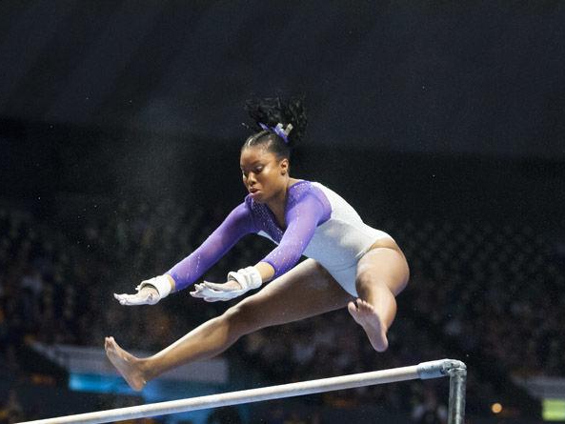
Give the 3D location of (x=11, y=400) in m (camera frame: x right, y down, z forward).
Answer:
(-2.07, 1.45, 16.50)

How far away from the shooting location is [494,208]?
68.6ft

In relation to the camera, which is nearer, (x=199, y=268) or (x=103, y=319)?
(x=199, y=268)

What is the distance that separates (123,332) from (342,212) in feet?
33.5

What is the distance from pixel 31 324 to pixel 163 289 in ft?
34.6

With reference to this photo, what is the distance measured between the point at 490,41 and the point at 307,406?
3637 millimetres

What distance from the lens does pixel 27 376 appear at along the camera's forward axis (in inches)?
685

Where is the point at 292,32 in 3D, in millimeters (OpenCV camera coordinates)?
(90, -1544, 18579)

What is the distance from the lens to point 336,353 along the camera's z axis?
1936cm

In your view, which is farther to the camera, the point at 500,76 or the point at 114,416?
the point at 500,76

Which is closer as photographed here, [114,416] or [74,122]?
[114,416]

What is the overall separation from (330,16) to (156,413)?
1099 cm

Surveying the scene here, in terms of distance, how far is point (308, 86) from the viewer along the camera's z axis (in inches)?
743

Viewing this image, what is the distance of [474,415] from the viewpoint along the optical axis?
1831cm

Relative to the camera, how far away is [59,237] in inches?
809

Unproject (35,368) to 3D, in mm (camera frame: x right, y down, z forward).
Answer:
(-2040, 1292, 17799)

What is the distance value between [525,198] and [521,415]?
9.30ft

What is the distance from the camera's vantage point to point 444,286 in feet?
69.8

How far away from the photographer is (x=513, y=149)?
20.3m

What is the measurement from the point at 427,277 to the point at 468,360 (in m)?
1.42

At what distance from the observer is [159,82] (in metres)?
18.9
